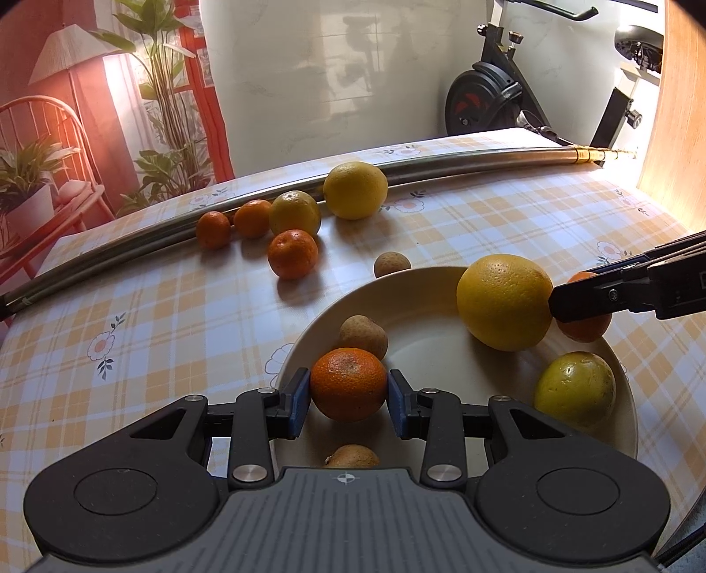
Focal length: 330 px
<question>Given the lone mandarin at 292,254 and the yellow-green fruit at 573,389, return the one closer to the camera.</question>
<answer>yellow-green fruit</answer>
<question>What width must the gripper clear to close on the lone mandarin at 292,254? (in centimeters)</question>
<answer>3.9</answer>
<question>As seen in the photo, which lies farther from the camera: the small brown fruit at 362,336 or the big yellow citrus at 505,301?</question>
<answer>small brown fruit</answer>
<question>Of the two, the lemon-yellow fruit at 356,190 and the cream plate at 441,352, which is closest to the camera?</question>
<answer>cream plate</answer>
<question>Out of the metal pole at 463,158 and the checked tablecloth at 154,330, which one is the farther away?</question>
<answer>metal pole</answer>
